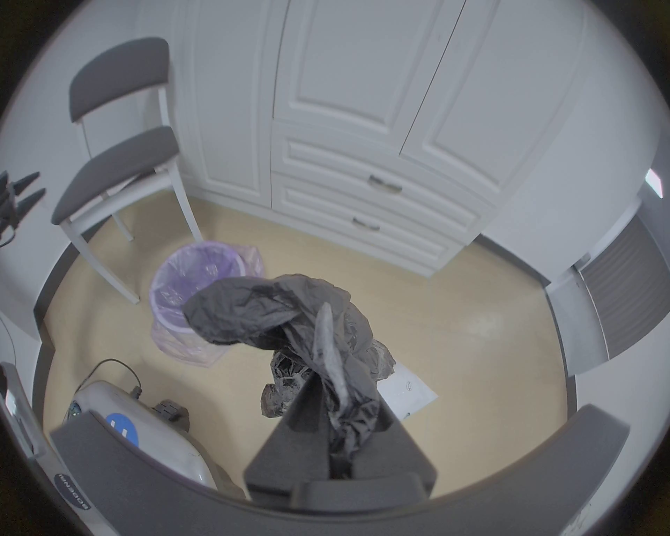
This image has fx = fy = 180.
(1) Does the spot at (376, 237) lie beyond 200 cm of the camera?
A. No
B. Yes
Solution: A
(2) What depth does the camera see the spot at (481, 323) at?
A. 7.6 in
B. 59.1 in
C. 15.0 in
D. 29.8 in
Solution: D
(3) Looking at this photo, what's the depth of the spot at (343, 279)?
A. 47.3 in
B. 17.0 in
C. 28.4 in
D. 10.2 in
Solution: C
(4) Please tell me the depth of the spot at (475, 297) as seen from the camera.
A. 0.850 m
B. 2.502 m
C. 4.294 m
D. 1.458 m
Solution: A
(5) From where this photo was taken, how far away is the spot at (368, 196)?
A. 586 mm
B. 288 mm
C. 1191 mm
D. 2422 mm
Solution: A
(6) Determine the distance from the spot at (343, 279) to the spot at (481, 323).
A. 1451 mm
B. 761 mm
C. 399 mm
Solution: B
